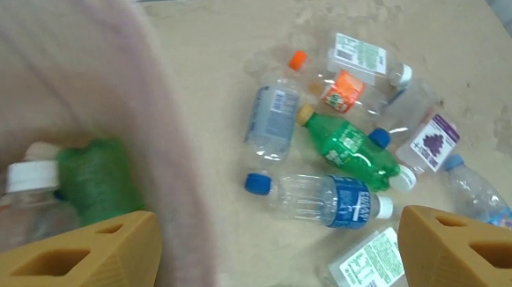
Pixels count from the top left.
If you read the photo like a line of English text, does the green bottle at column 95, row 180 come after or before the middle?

Before

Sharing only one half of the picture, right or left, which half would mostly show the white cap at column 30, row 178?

Left

